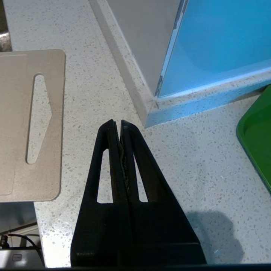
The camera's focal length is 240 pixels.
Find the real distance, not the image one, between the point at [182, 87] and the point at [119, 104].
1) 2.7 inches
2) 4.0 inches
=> 2
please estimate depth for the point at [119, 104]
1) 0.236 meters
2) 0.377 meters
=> 2
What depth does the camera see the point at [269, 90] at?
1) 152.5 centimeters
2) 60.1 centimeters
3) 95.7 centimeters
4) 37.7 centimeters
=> 4
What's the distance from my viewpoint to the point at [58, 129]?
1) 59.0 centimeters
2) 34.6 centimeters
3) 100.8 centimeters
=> 2
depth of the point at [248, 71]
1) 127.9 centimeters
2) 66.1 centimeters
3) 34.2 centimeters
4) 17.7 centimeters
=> 3
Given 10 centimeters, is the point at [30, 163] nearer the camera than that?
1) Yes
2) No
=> 2
